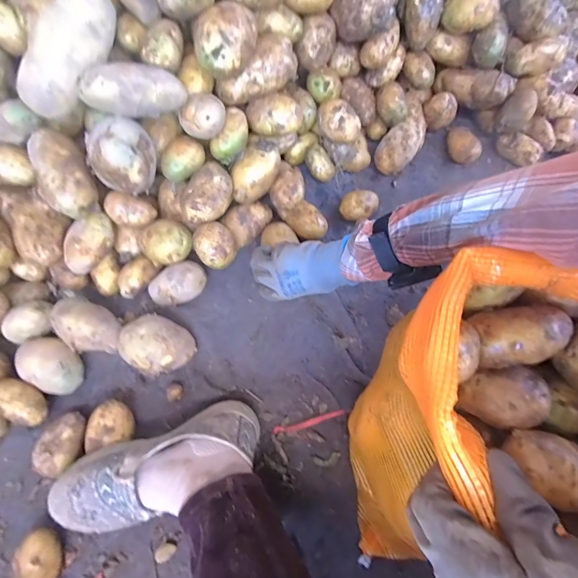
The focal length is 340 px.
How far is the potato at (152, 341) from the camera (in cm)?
48.3
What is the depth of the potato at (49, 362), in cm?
47.9
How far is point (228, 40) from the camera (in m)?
0.432
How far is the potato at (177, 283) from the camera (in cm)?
52.6
